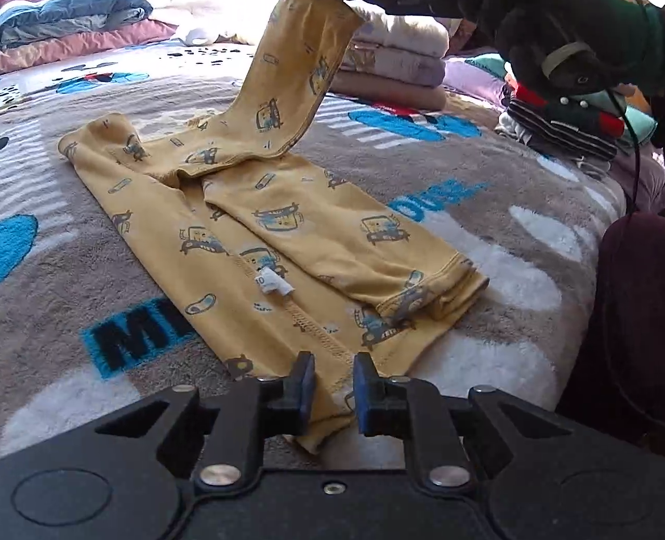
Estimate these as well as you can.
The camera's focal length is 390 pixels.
From the camera, how far is the cartoon-mouse blanket at pixel (22, 312)? Answer: About 15 centimetres
Between the spot at (193, 132) and the spot at (431, 228), which is at greater depth? Answer: The spot at (193, 132)
The spot at (457, 307) — depth? Answer: About 22 centimetres
Tell me the distance from the viewpoint to the spot at (373, 383). Answer: About 11 centimetres
Tell me the distance between the camera and the spot at (43, 214). Answer: About 22 centimetres
camera to the spot at (212, 23) distance pls Answer: About 97 centimetres
What distance is the spot at (465, 386) from the camera at? Answer: About 18 centimetres
